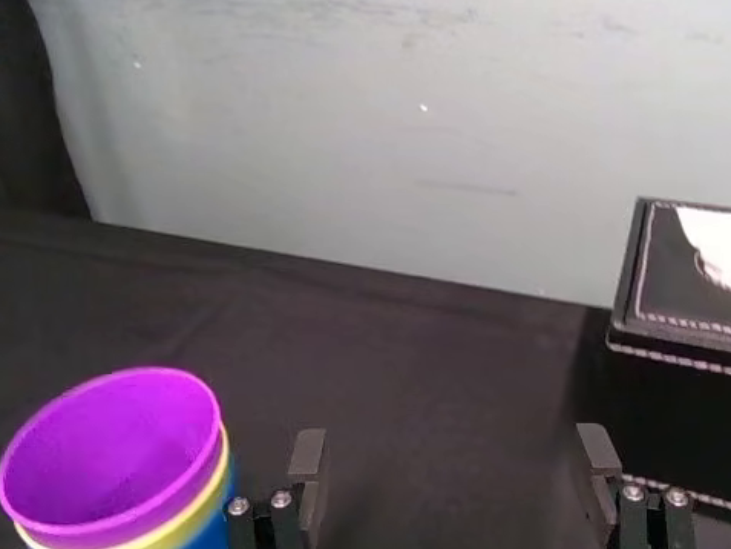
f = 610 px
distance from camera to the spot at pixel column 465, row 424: 32 cm.
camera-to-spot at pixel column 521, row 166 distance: 64 cm.
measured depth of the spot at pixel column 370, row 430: 33 cm.
